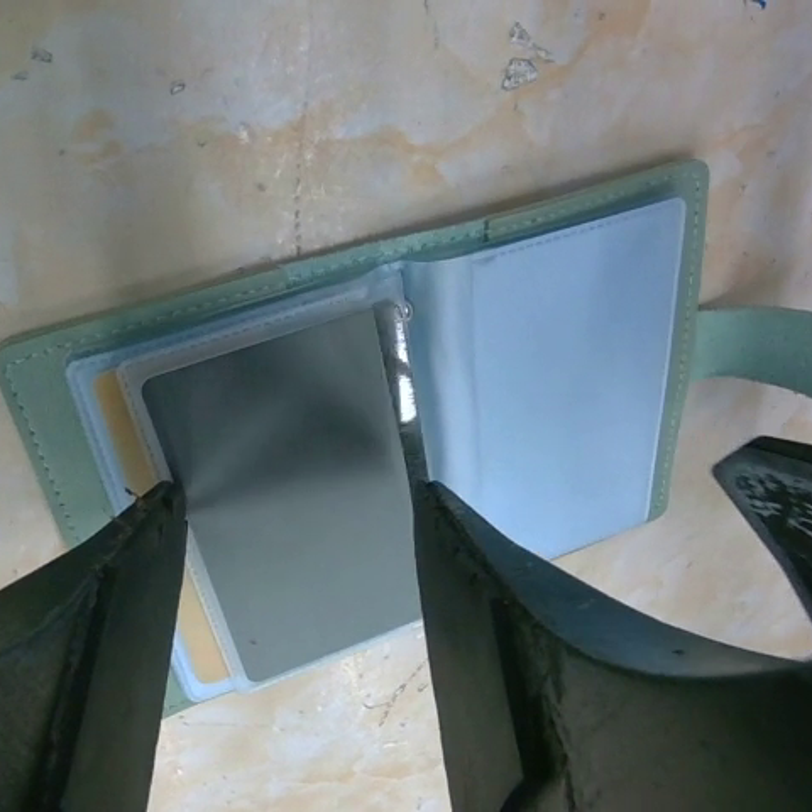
(1) How far are the gripper fingertips from the grey card at pixel (273, 415)? (Unit: centimetres)
Solution: 1.9 cm
